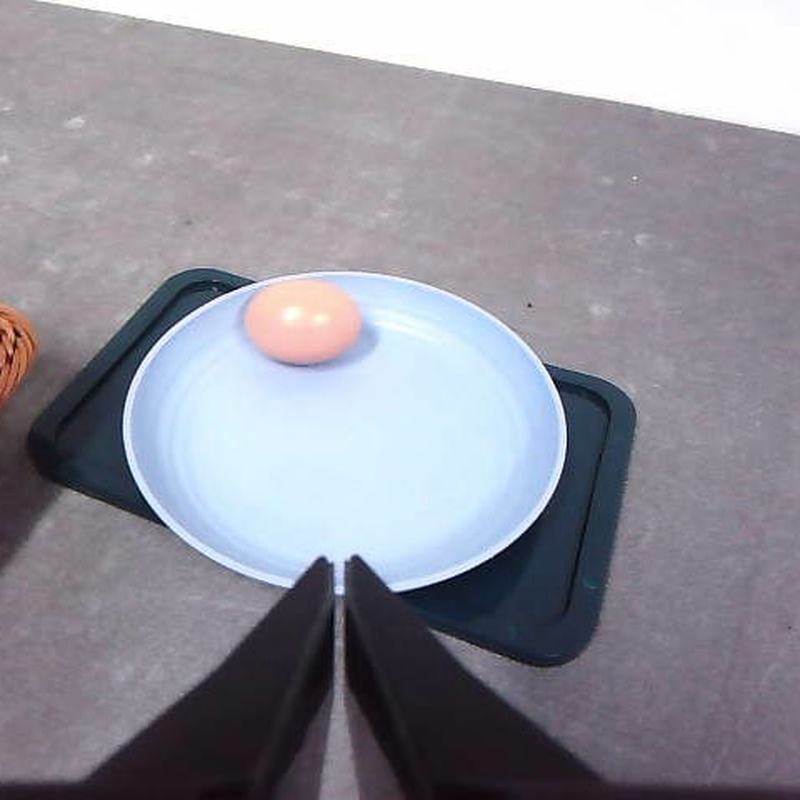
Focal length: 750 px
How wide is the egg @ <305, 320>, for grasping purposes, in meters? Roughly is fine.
0.06 meters.
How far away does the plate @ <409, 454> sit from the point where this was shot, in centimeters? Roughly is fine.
35 centimeters.
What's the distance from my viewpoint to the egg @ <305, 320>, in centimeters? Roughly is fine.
36 centimeters.
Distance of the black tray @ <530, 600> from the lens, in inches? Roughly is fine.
12 inches.
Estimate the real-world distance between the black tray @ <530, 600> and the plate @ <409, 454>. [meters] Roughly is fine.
0.09 meters.
